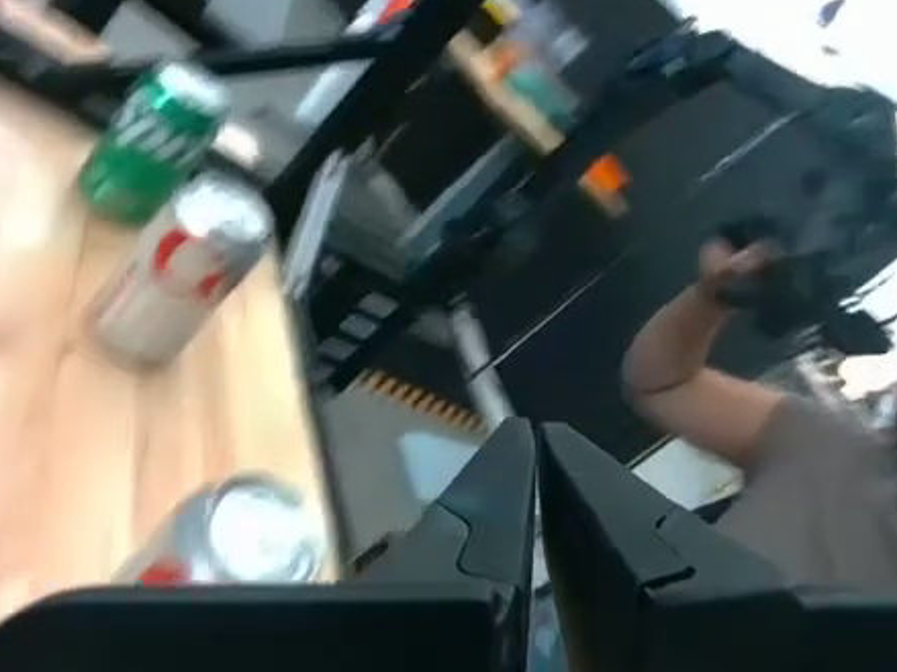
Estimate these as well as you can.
Operator: Who is nearer to the camera, the silver can at column 205, row 242 or the green can at column 168, row 121?
Robot: silver can
Operator: Tell me the width of the silver can at column 205, row 242 in the real world. (Unit: millimeters) Digits only.
Robot: 60
Operator: What's the real length of the green can at column 168, row 121, longest dimension in millimeters? Digits only.
Robot: 135
Operator: How long is the silver can at column 205, row 242, measured along its longest visible side in millimeters? Digits only.
Robot: 136
Operator: Checking: how far is the green can at column 168, row 121 from the silver can at column 205, row 242 in millimeters? Digits only.
Robot: 144
